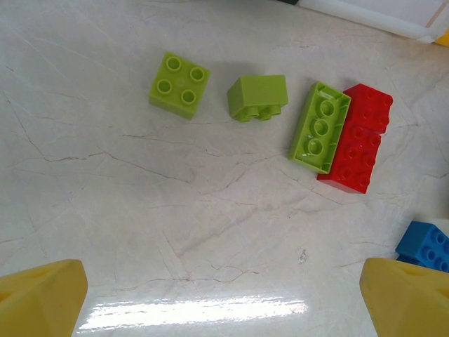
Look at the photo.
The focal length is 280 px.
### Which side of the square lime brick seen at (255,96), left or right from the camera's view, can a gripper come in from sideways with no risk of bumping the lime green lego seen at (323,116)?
Left.

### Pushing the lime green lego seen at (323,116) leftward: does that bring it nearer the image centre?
Yes.

